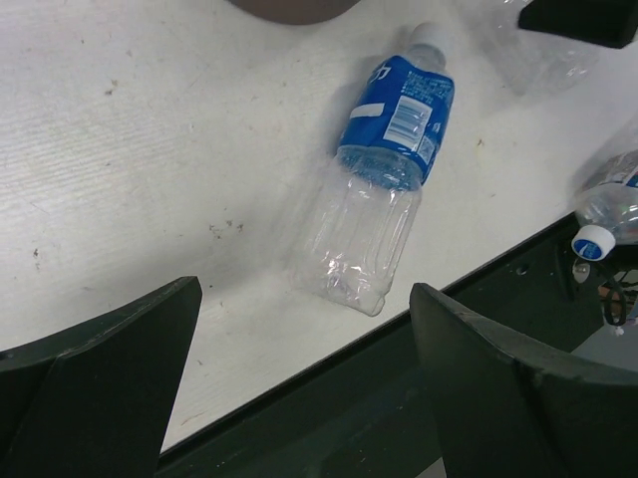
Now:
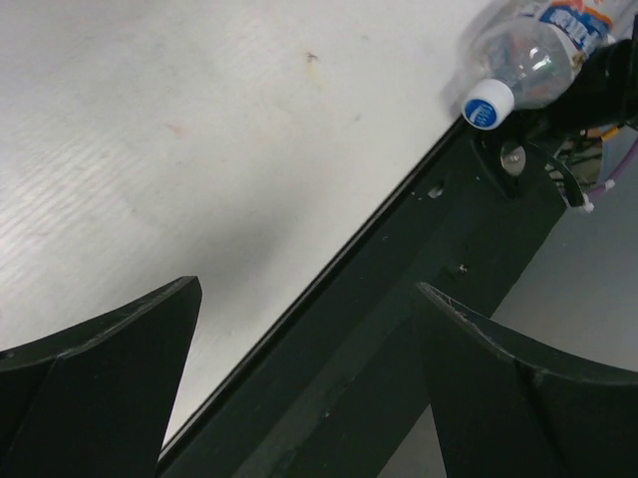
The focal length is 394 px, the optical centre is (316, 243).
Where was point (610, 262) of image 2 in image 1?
hidden
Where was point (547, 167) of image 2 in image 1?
[600, 287]
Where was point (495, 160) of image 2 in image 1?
[569, 266]
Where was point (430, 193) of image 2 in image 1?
[517, 270]
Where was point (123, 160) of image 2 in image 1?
hidden
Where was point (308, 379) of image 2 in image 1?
[397, 372]
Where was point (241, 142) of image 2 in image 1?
hidden
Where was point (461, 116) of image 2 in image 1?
[554, 223]
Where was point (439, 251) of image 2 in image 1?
[510, 316]
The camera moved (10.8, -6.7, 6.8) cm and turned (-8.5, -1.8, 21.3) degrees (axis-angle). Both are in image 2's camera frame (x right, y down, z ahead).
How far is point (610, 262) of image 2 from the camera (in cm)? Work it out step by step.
Match in image 1: hidden, so can't triangulate
Estimated depth ≈ 41.3 cm
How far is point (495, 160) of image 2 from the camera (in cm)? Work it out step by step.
Match in image 1: (569, 266)
Lens distortion: small
With the camera's turn undone = (569, 266) rotated by (8.5, 1.8, -21.3) degrees = (572, 109)
Shift in x = 572 - 495 = 77 px
Pixels from centre = 572 - 316 = 256 px
Depth = (focal length · move right - pixels from centre · move ahead) / shift = (394 · 10.8 - 256 · 6.8) / 77 = (4255.2 - 1740.8) / 77 = 2514.4 / 77 = 32.7 cm
